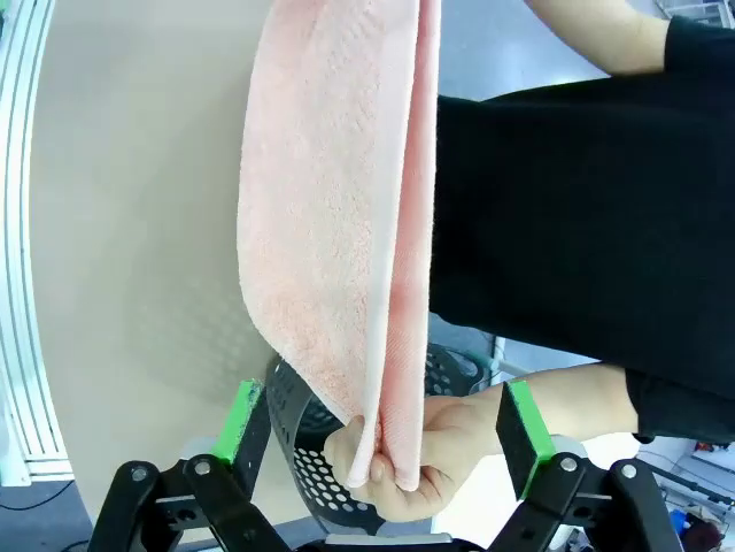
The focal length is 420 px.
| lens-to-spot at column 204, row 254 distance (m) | 0.52 |
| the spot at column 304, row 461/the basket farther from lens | spot at column 304, row 461 |
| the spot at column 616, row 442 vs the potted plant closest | no potted plant in this image |
